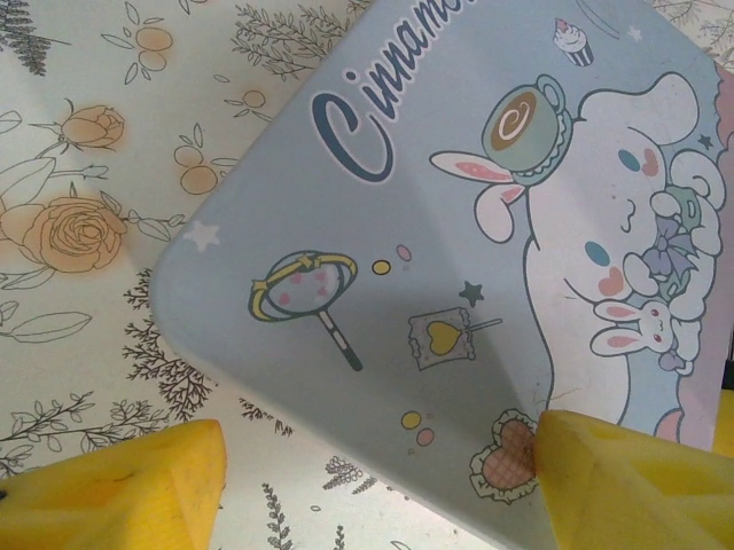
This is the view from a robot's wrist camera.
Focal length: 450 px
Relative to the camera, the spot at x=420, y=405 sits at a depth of 8.8 cm.
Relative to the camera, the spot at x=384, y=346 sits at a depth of 8.8 cm.
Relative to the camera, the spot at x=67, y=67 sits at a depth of 15.8 cm.
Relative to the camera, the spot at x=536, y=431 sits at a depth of 9.4 cm.
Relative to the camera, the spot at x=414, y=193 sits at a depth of 9.9 cm.
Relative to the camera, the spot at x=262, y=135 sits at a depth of 9.1 cm.
